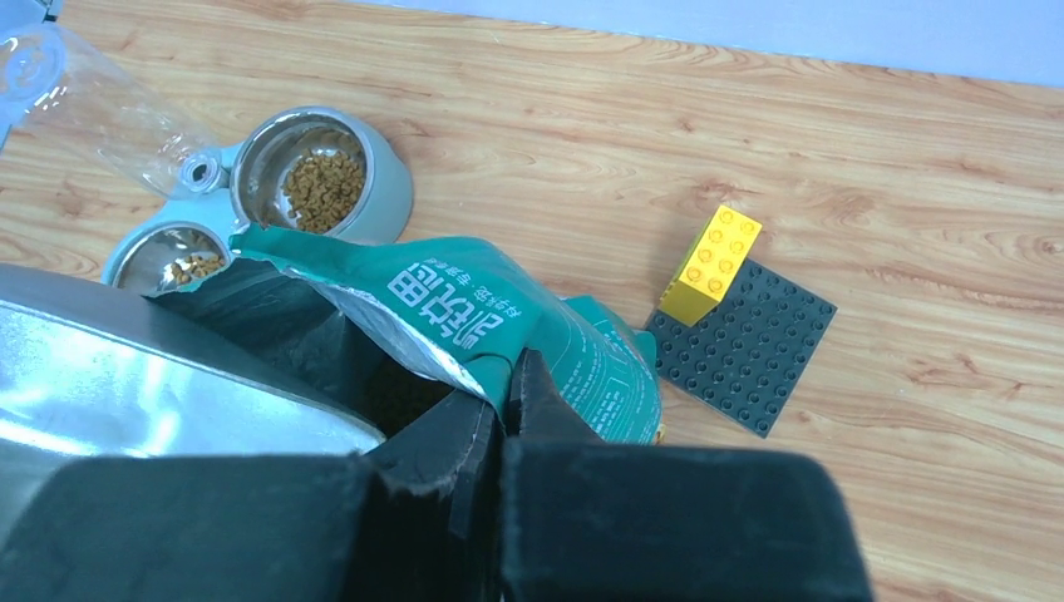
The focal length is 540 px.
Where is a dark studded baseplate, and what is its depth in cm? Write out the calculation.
Location: (733, 358)
Endpoints: (697, 396), (769, 269)
Apparent size = √((769 − 697)² + (396 − 269)²) = 146 px
Actual size ≈ 12.6 cm
Depth = focal length × actual size ÷ apparent size = 540 × 12.6 ÷ 146 = 46.6 cm
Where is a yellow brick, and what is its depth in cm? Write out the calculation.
Location: (696, 291)
Endpoints: (689, 255), (733, 280)
Apparent size = √((733 − 689)² + (280 − 255)²) = 51 px
Actual size ≈ 3.4 cm
Depth = focal length × actual size ÷ apparent size = 540 × 3.4 ÷ 51 = 36.0 cm
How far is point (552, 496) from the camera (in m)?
0.03
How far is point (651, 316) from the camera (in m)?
0.47
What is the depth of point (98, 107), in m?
0.36
